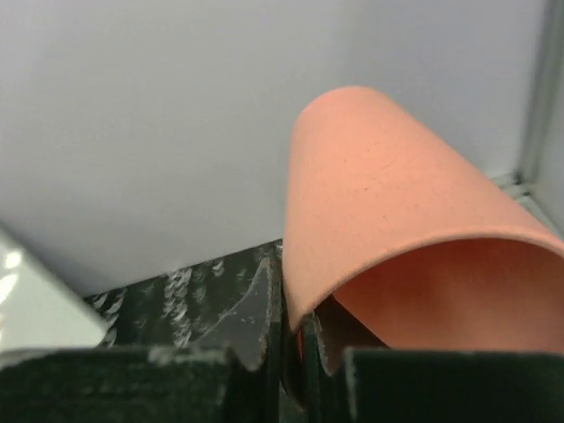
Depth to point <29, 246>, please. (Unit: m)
about 0.702m
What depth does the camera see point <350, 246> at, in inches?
about 3.7in
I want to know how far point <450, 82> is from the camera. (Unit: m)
about 0.621m
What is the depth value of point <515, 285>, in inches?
about 5.2in
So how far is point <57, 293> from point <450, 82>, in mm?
about 704mm
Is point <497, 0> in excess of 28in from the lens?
no
